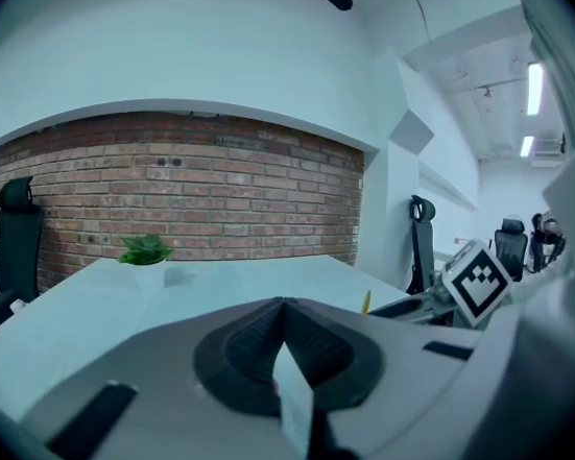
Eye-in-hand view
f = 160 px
- Is the point at [284, 159] nearer to the camera than the point at [152, 183], or the other way round?
- The point at [152, 183].
- Estimate how far from the lens the point at [220, 296] is. In cm, please.
- 42.0 cm.
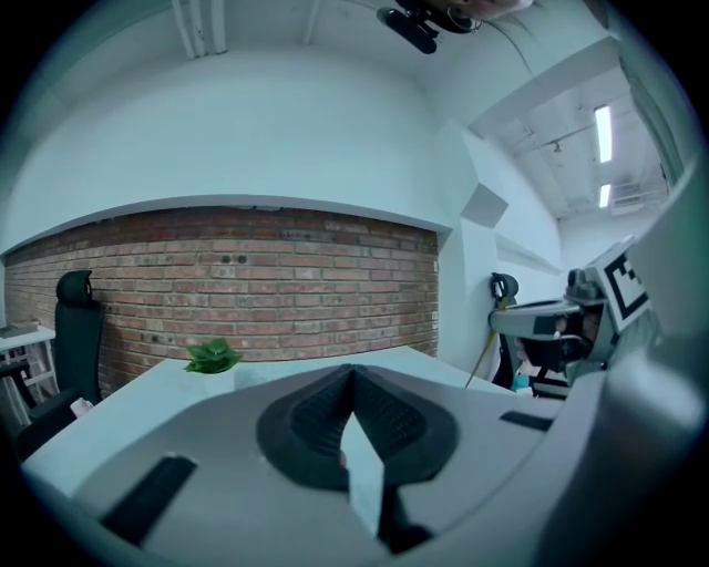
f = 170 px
- Is the point at [208, 209] nearer to the camera than the point at [456, 152], or the other way round?
- The point at [208, 209].
- Estimate how far from the lens the point at [365, 243] is. In cm, please.
- 80.7 cm.
